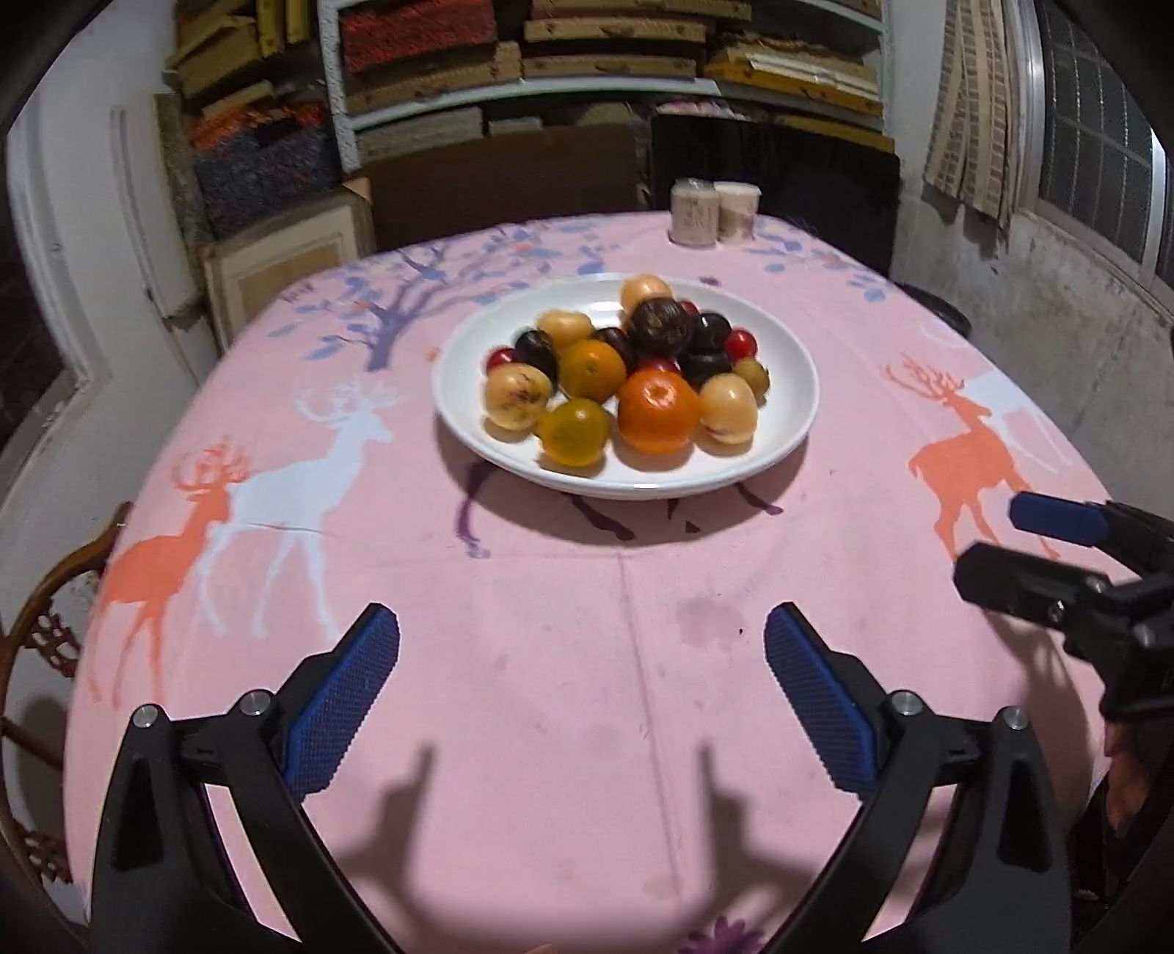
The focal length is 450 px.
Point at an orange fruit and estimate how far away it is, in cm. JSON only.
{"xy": [658, 415], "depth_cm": 23.3}
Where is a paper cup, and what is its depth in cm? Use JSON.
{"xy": [739, 197], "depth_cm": 50.1}
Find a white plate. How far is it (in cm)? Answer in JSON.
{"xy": [780, 422], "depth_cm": 26.2}
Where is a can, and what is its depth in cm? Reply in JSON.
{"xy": [695, 197], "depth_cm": 49.1}
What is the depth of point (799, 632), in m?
0.092
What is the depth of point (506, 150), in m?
1.072
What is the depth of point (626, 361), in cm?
28.6
